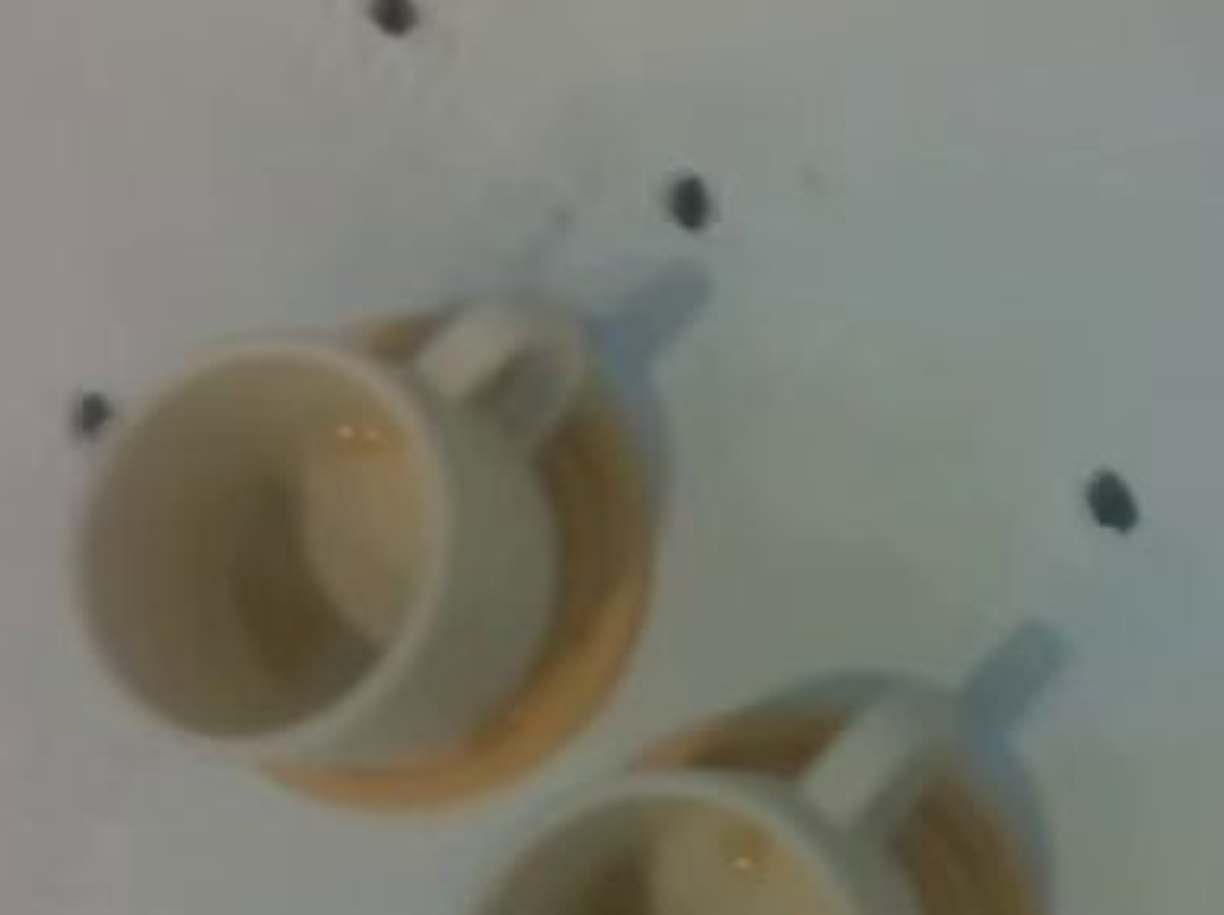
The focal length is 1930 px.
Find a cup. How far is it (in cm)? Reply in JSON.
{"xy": [319, 535], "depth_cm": 28.3}
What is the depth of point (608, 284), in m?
0.28
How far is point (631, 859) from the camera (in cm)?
26.4
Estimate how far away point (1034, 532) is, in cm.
26.7
